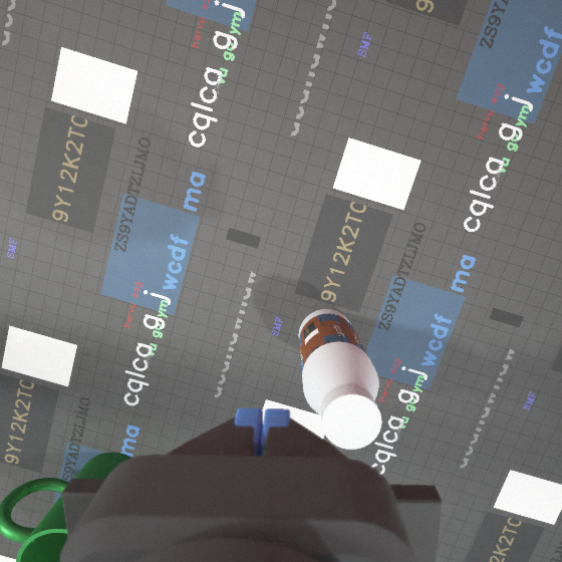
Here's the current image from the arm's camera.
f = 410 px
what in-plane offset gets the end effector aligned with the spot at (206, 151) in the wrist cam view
left: 58 mm, up: 112 mm
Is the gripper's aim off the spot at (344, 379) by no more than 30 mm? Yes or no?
no
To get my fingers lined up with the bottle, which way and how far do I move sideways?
right: 36 mm
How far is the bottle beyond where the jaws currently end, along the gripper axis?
75 mm
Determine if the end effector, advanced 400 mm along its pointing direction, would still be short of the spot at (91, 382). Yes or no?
no
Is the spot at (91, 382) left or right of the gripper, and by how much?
left: 165 mm
